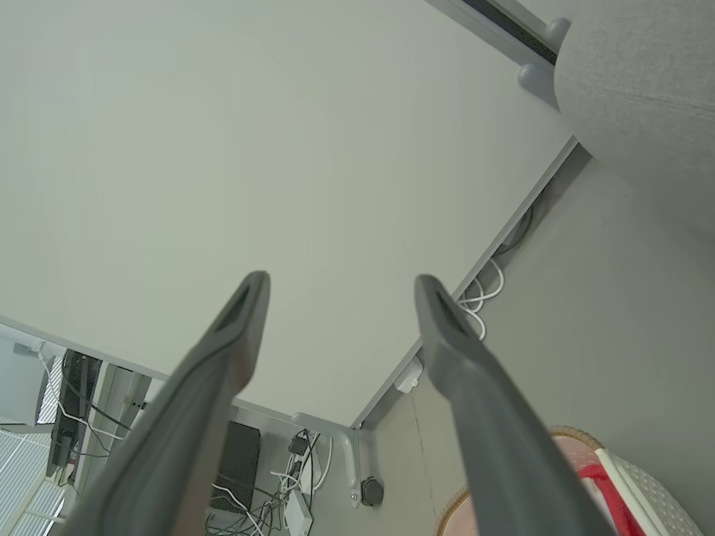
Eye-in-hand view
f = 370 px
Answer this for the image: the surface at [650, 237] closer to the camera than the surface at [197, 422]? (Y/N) N
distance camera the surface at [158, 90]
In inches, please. 23.8 inches
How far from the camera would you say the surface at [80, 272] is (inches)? 29.8 inches
